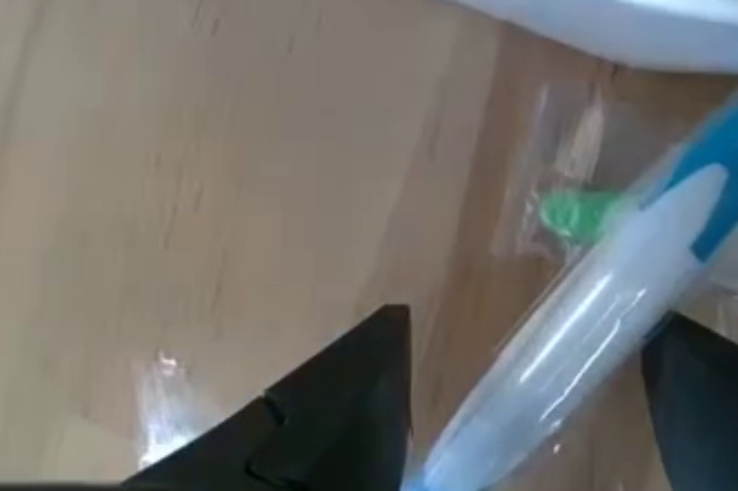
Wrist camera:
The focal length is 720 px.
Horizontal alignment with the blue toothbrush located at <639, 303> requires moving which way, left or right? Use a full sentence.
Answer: The side of the gripper that the blue toothbrush located at <639, 303> is on is the right.
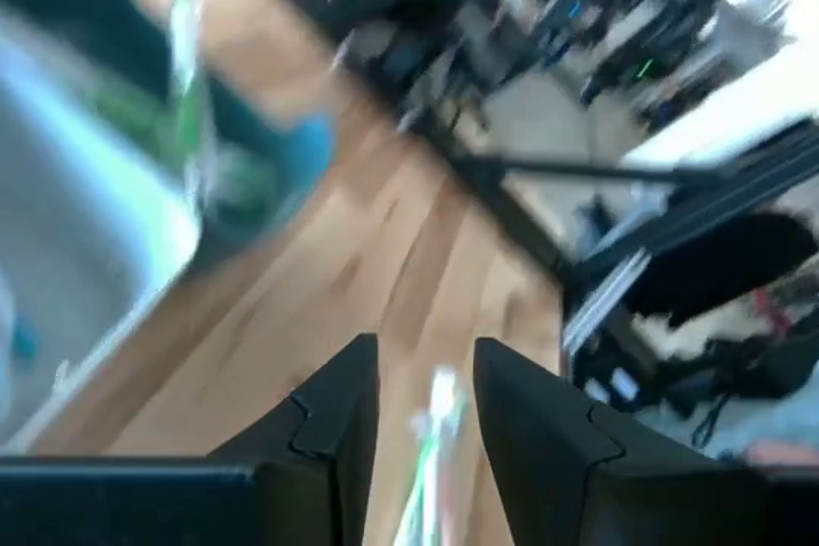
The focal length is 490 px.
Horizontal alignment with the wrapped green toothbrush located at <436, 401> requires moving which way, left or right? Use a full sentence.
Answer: The side of the gripper that the wrapped green toothbrush located at <436, 401> is on is the right.
